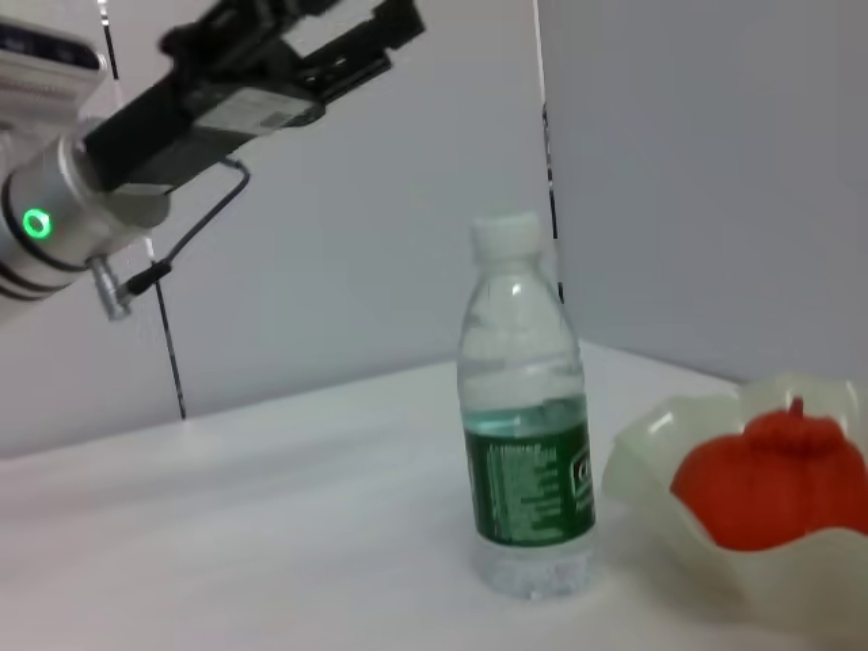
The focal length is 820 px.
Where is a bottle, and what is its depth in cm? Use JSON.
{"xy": [520, 365], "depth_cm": 36.2}
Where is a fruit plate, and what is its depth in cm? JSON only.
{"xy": [806, 583], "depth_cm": 31.8}
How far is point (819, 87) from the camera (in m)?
0.54
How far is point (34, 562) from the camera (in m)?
0.50
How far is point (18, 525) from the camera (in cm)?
55.5
